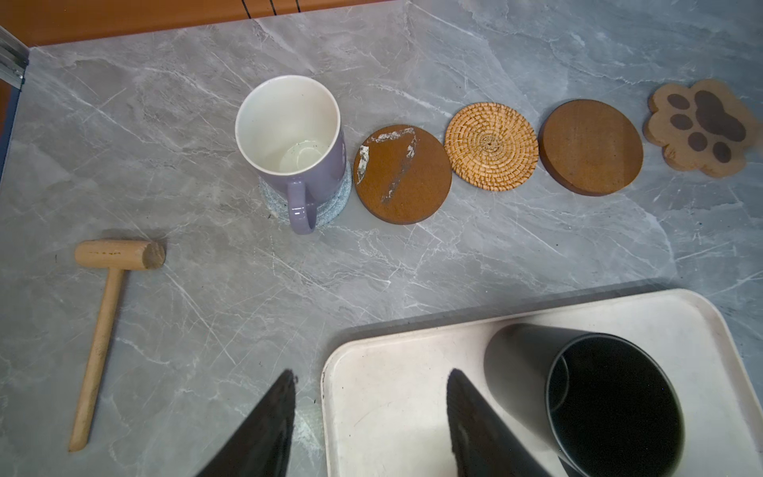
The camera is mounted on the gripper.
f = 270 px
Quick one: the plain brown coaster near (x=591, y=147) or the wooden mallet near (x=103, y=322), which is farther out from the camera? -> the plain brown coaster
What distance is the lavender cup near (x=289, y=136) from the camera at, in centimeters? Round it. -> 29 cm
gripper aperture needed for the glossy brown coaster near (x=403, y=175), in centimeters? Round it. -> 11 cm
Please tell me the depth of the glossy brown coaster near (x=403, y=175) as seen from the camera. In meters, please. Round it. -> 0.29 m
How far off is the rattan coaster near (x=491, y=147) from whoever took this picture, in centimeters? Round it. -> 31 cm
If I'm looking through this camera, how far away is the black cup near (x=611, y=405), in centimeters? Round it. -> 20 cm
